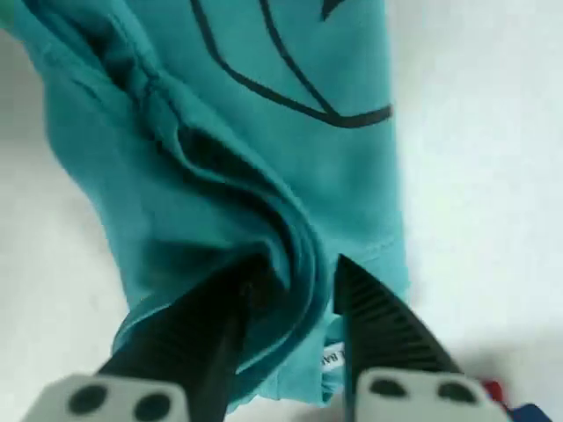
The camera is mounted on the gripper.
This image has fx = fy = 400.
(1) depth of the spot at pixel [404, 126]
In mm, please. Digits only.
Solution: 144
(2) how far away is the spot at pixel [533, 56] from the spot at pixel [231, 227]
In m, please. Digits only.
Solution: 0.117
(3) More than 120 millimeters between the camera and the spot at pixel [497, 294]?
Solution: Yes.
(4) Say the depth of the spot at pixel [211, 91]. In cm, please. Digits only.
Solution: 13.0
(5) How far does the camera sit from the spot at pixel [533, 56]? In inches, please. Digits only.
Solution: 5.2
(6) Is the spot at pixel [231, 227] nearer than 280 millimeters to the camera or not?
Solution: Yes.
